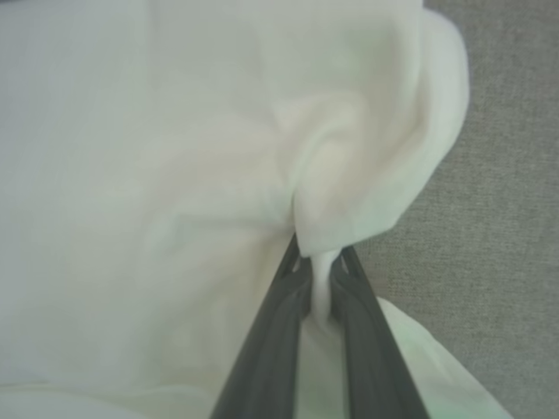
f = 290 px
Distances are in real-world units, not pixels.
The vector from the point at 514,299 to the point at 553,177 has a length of 2 inches.
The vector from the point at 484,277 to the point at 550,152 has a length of 2 inches.
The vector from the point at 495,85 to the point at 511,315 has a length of 4 inches.
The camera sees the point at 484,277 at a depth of 4 inches.
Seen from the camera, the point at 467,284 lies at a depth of 5 inches.
